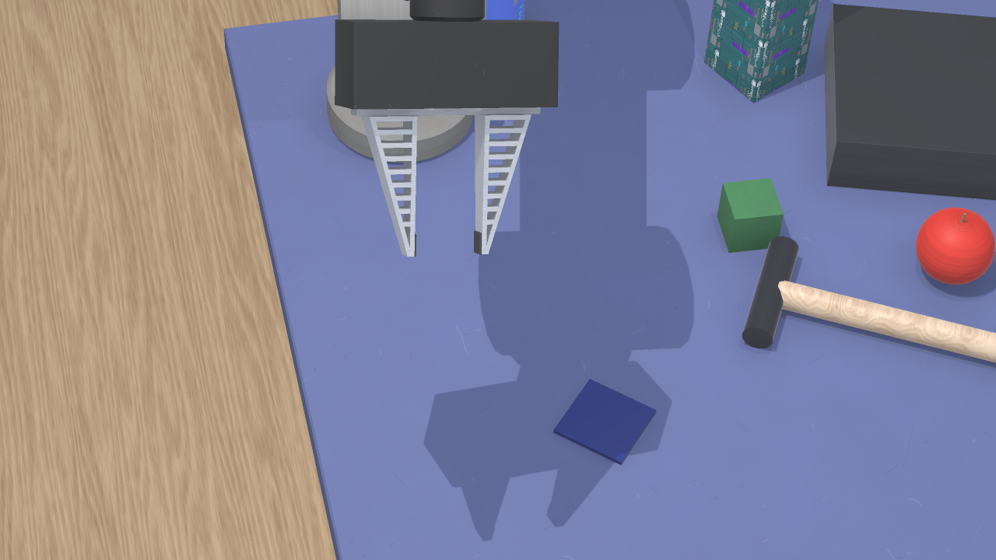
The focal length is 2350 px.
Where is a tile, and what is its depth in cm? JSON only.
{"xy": [604, 421], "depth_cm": 195.6}
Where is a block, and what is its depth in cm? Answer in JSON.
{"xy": [749, 215], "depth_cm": 206.1}
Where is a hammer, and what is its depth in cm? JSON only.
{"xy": [847, 311], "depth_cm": 202.2}
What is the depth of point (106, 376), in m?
2.869
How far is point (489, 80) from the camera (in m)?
1.624
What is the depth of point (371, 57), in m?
1.595
